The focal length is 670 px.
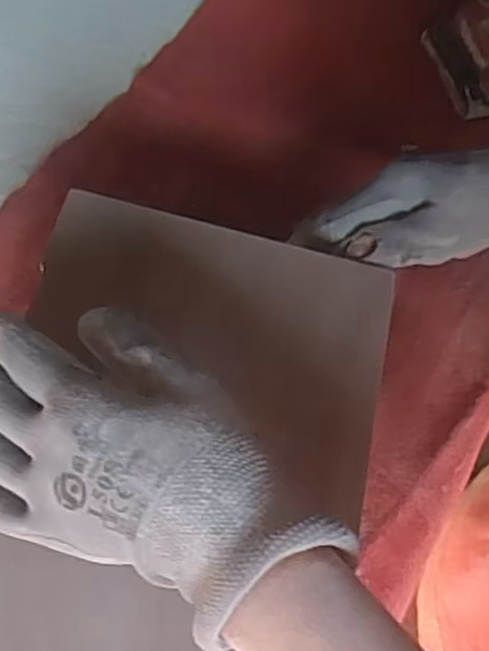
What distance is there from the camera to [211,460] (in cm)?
23.9

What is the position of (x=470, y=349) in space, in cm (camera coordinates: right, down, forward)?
(16.8, 1.6, 52.2)

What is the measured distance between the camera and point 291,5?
0.675 meters

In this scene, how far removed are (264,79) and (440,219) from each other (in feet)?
0.930

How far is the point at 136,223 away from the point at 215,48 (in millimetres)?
286

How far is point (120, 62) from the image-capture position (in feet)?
1.964

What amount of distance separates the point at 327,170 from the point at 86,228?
26.3cm

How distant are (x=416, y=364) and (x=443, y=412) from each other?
0.039 metres

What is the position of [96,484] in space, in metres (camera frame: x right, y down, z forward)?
(-0.055, 0.057, 0.245)

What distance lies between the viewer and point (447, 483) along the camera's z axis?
0.474 m

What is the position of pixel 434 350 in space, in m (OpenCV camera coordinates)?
(0.141, 0.017, 0.520)

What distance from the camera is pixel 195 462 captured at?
9.37 inches

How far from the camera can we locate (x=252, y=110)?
576mm

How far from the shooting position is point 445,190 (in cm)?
38.9

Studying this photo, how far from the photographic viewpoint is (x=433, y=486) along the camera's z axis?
0.472 m

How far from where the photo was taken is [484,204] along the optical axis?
384 mm
